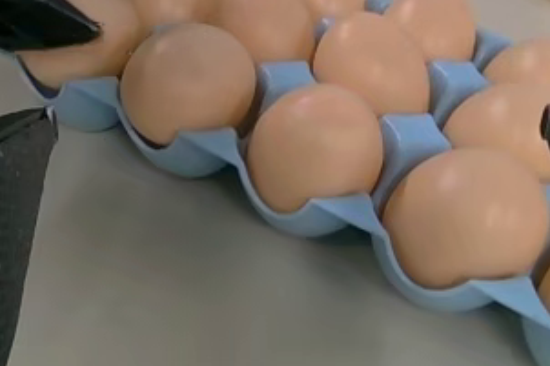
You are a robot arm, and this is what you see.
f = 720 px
Exceeds 6 centimeters in width: the small smooth tan-orange egg at (315,146)?
[A] Yes
[B] No
[B] No
